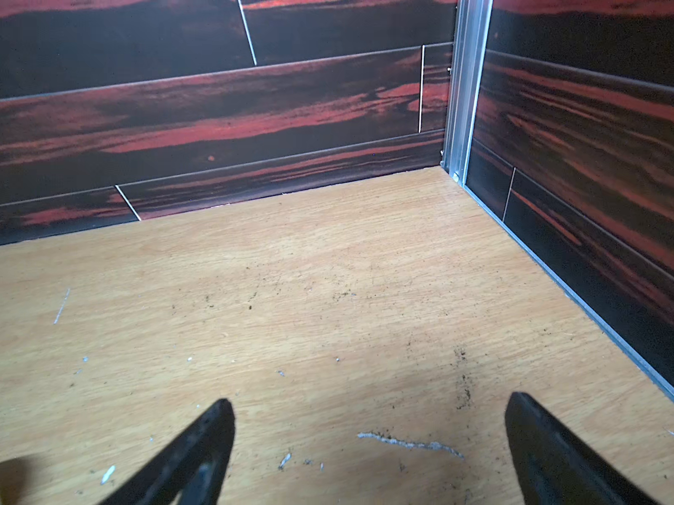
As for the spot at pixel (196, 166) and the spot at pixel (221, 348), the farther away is the spot at pixel (196, 166).
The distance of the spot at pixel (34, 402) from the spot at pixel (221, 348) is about 0.131 m.
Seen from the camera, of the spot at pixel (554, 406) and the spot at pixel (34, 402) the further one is the spot at pixel (34, 402).
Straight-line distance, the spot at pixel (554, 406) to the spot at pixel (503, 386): 0.031 m.
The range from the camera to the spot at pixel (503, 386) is 0.183 m.
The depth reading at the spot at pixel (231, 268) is 0.317 m.
